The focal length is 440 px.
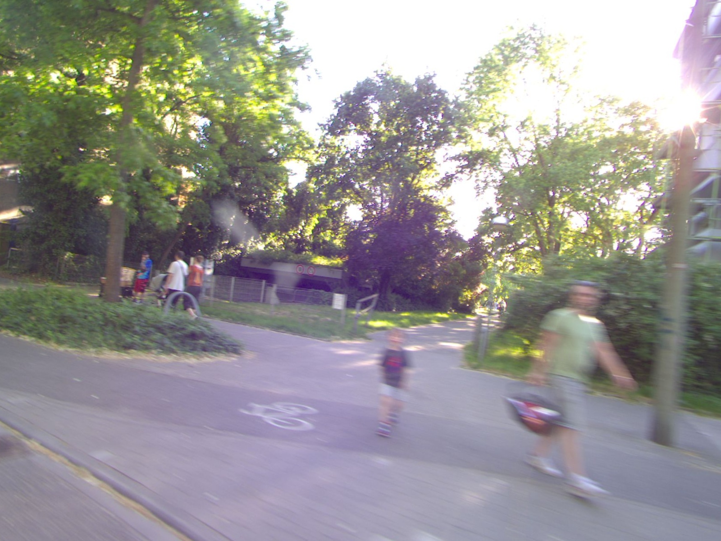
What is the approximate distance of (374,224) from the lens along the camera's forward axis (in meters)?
25.7

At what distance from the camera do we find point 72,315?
7.63m

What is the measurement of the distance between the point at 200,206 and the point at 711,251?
19047 mm

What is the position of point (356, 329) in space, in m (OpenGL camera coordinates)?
(-0.14, -1.71, -13.23)

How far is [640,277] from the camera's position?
9762mm

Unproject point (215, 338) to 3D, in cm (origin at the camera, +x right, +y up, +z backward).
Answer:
(-274, -124, -822)

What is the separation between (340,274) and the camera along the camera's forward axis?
26732 mm

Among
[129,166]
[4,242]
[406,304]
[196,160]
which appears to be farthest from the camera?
[406,304]

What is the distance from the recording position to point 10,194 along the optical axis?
21259mm

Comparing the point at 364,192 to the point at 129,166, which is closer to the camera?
the point at 129,166

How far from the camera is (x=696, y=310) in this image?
9.39 meters

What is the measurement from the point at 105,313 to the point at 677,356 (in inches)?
366

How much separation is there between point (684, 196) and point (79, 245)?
21.5 metres

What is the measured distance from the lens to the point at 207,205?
24381 mm

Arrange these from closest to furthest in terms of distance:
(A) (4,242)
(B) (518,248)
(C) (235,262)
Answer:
(A) (4,242) → (C) (235,262) → (B) (518,248)

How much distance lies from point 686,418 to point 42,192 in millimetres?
20787

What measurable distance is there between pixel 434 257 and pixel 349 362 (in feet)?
51.3

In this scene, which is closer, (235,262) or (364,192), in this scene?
(364,192)

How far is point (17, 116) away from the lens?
7.75 metres

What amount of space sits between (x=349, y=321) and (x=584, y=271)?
7478mm

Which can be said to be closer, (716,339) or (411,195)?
(716,339)

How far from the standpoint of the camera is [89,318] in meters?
7.62

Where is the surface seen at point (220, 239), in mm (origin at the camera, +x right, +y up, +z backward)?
(-8114, 1750, -25481)
